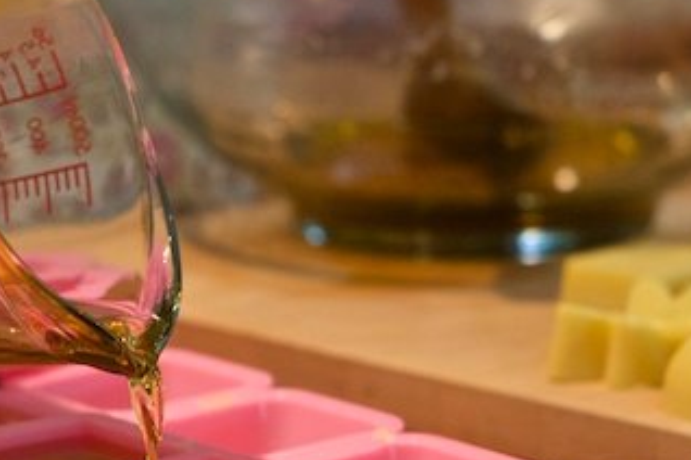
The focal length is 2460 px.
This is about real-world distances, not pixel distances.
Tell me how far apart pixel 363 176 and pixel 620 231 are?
0.17 metres

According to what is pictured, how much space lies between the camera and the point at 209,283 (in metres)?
1.45

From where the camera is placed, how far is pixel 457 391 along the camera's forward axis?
3.91 ft

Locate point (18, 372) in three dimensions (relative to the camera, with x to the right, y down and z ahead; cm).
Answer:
(-15, 7, 113)

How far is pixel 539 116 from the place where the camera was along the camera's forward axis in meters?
1.42

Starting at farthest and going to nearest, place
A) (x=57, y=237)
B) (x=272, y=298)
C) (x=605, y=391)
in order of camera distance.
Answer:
(x=272, y=298), (x=605, y=391), (x=57, y=237)

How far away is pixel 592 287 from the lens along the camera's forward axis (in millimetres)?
1299

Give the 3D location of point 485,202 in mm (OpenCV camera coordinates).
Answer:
(84, -16, 1468)

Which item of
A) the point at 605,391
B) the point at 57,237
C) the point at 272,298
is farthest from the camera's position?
the point at 272,298

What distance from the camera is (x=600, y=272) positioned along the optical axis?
1290mm

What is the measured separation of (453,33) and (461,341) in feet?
0.70

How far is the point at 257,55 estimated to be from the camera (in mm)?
1453

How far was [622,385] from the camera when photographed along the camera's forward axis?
1159 millimetres

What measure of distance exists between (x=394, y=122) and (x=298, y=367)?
207 millimetres

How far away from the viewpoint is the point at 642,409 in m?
1.12

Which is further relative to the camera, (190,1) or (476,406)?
(190,1)

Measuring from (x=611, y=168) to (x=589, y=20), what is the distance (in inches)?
3.9

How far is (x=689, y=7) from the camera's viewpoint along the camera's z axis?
143cm

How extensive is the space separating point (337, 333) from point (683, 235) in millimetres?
321

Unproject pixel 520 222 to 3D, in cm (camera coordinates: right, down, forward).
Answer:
(11, 0, 149)

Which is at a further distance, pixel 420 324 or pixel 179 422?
pixel 420 324

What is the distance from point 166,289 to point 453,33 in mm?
517

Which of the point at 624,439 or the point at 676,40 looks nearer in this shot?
the point at 624,439
